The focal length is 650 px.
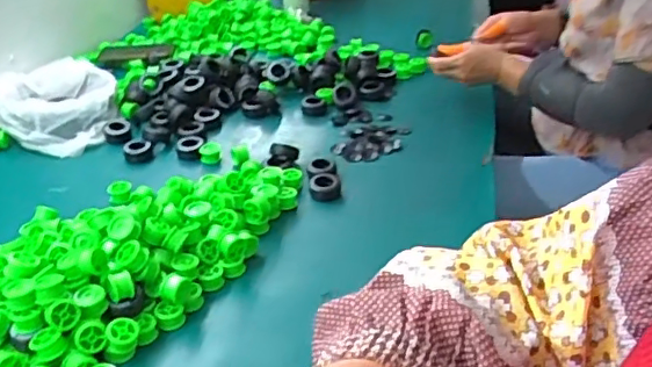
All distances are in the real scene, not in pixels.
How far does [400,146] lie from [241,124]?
0.32 meters

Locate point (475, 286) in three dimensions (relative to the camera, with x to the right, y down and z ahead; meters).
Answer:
(0.074, 0.051, 0.325)

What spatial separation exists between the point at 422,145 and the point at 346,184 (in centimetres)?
17.7

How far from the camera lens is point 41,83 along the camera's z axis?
52.69 inches

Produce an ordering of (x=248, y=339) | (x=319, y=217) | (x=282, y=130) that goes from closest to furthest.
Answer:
1. (x=248, y=339)
2. (x=319, y=217)
3. (x=282, y=130)

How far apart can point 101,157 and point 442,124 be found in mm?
618

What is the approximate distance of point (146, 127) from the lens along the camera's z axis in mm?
1215

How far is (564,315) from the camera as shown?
0.31 meters

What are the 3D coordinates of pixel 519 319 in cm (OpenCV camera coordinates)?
(9.3, 6.5, 31.3)

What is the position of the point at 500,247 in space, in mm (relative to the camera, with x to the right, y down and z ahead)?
(92, 34, 344)

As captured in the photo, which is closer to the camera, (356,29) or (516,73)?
(516,73)

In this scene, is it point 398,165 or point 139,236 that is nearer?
point 139,236

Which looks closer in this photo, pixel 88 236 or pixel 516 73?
pixel 88 236

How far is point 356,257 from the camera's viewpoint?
3.280ft

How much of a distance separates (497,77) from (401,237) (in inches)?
15.50

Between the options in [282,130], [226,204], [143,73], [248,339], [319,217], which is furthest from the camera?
[143,73]

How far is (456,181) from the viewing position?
111.4 cm

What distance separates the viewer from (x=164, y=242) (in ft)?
2.77

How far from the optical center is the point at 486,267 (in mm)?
331

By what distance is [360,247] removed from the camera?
3.350 ft

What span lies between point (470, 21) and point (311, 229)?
1.77m

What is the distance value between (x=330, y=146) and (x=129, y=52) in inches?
27.06

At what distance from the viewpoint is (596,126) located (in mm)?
1100
